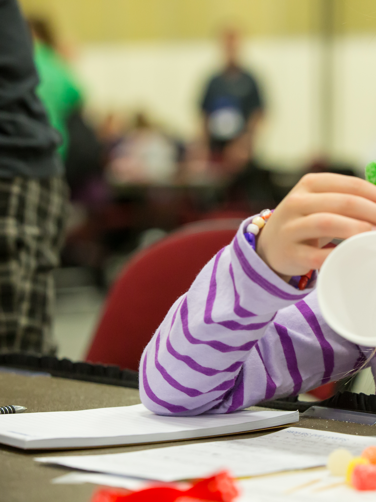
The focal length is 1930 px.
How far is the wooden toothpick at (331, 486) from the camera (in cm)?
126.4
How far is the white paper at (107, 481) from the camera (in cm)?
126.8
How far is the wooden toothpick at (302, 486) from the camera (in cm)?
126.0
